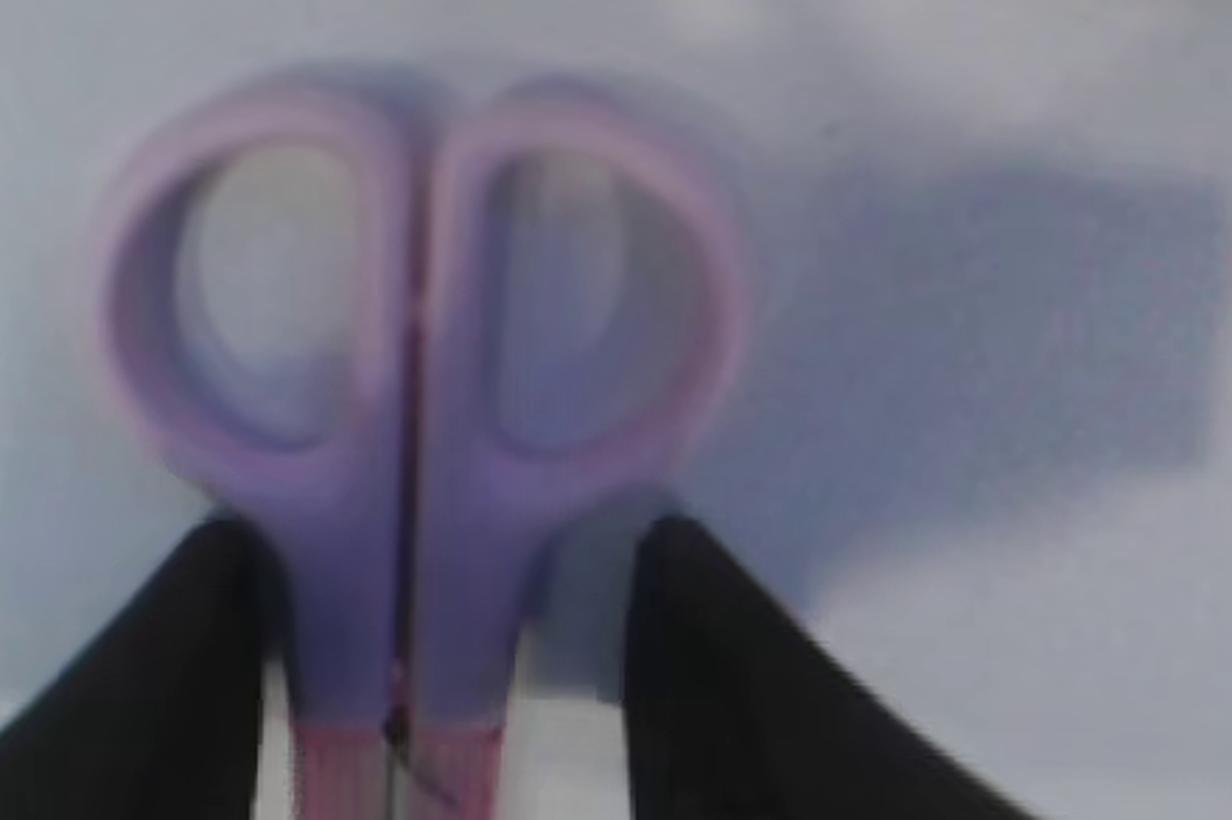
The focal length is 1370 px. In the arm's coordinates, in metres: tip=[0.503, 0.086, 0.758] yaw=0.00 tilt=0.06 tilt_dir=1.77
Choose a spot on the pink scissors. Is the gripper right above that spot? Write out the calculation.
Pink scissors: pixel (407, 521)
Where the gripper would land: (443, 614)
Gap right in the picture ≈ -0.003 m
Gap up in the picture ≈ 0.013 m
Picture right, in the arm's axes = (cos(yaw), sin(yaw)) = (cos(0.00), sin(0.00)) = (1.000, 0.000)
Picture up, in the arm's axes = (-sin(yaw), cos(yaw)) = (0.000, 1.000)
Move = gap right · picture right + gap up · picture up = -0.003 · (1.000, 0.000) + 0.013 · (0.000, 1.000) = (-0.003, 0.013) m
Goal = tip + move = (0.503, 0.086) + (-0.003, 0.013) = (0.500, 0.099) m
Distance to move = √((-0.003)² + 0.013²) = 0.013 m
Lined up (within 0.02 m)? 0.013 < 0.02, so yes
